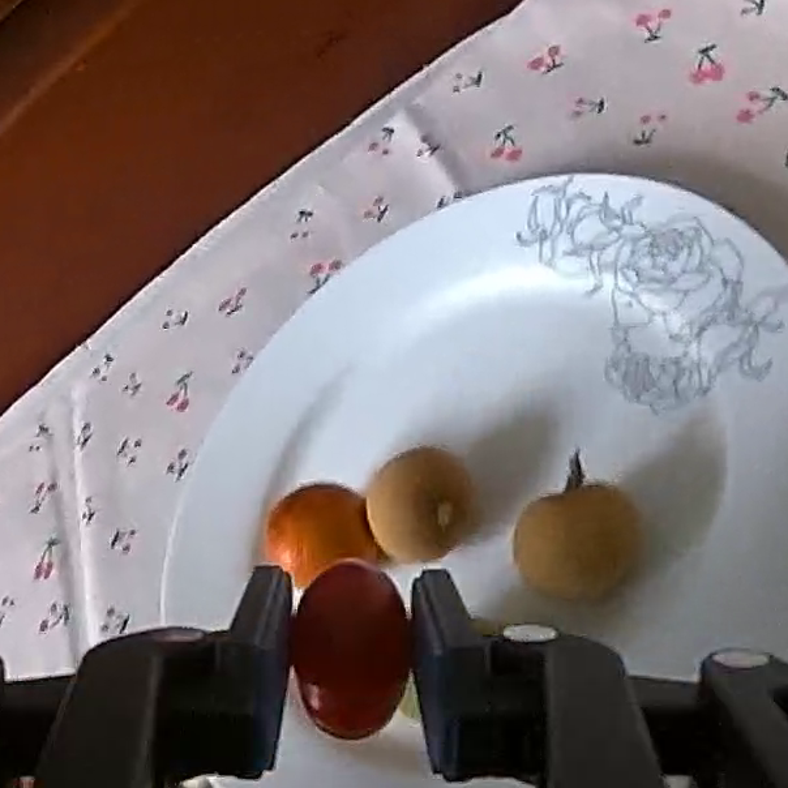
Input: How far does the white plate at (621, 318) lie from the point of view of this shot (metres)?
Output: 0.261
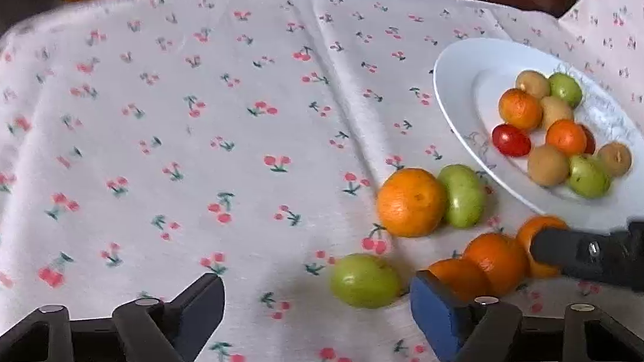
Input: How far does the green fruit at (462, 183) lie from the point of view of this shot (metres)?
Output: 0.222
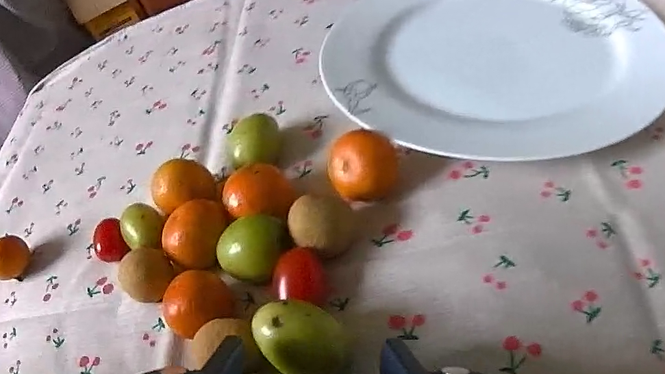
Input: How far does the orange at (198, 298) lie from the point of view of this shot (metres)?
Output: 0.204
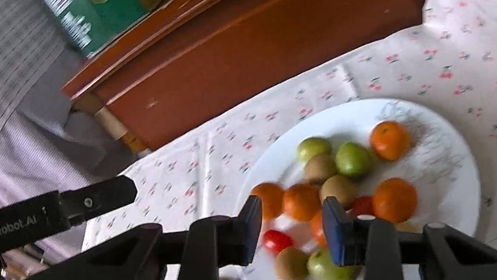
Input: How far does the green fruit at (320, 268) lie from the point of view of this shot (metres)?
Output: 0.201
